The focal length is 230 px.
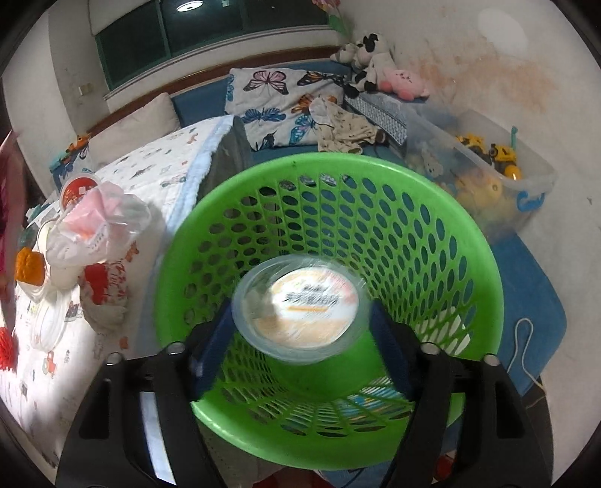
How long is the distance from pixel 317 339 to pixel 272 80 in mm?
1167

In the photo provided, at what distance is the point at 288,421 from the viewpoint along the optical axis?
12.2 centimetres

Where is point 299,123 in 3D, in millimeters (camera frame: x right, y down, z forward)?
(-12, -528, 933)

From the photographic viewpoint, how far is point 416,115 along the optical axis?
19.38 inches

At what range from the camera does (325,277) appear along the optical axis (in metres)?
0.125

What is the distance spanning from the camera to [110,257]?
0.144 m

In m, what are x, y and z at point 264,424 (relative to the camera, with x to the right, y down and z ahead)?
(-0.022, 0.106, 0.103)

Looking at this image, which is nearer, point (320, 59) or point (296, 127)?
point (296, 127)

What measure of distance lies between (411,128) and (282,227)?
1.785 ft

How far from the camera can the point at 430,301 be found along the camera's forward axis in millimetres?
213

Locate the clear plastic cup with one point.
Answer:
[299,312]

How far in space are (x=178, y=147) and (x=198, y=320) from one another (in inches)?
14.59

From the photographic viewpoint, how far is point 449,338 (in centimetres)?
15.6

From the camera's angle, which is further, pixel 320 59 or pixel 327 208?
pixel 320 59

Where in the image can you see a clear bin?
(488,165)

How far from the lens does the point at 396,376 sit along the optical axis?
71 mm

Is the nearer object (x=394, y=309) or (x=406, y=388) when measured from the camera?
(x=406, y=388)

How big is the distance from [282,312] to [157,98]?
4.332 feet

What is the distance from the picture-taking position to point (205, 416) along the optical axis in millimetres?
90
